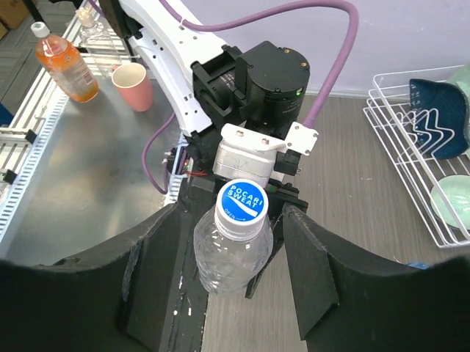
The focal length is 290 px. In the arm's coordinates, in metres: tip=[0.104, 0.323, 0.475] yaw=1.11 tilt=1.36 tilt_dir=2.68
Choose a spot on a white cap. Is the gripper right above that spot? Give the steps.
White cap: at (242, 203)
Where the gripper would land: (230, 214)
Gap right in the picture: about 0.007 m
Gap up in the picture: about 0.007 m
Picture right, in the arm's axes = (cos(yaw), sin(yaw)) = (cos(1.11), sin(1.11)) = (0.445, 0.896)
Picture up, in the arm's axes = (-sin(yaw), cos(yaw)) = (-0.896, 0.445)
Move = gap right * picture right + gap up * picture up = 0.007 * (0.445, 0.896) + 0.007 * (-0.896, 0.445) = (-0.003, 0.009) m
Goal = tip + move = (0.104, 0.323) + (-0.003, 0.009) = (0.101, 0.332) m
Length of the move = sqrt((-0.003)^2 + 0.009^2) = 0.009 m
Lined up (within 0.02 m)? 0.009 < 0.02, so yes
